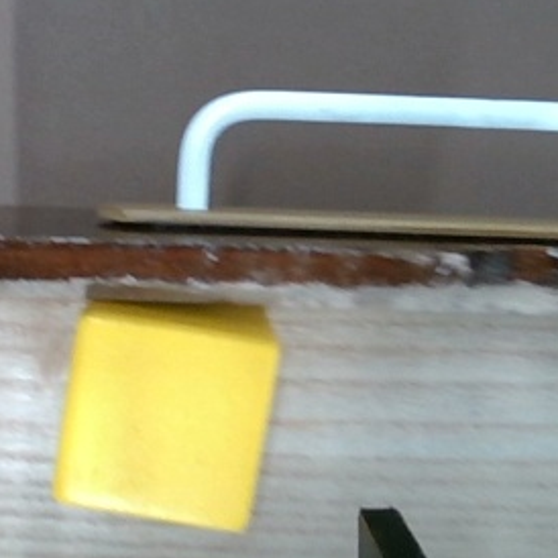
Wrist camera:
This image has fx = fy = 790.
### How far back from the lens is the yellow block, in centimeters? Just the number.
17.9

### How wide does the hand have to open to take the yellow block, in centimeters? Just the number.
4.6

